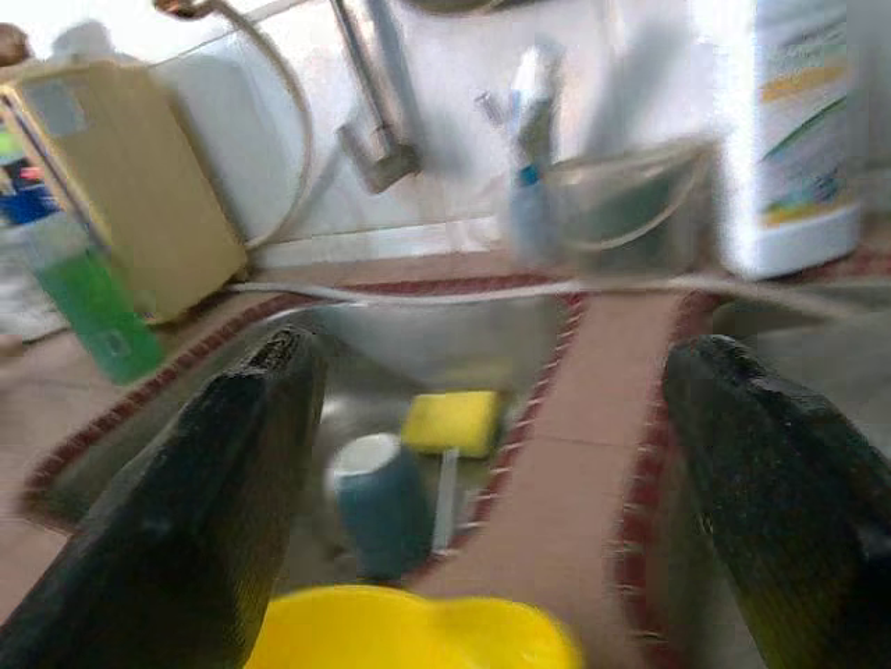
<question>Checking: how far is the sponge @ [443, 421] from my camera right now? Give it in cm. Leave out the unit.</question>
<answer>57.1</answer>
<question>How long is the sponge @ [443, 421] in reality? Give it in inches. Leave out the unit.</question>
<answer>3.9</answer>
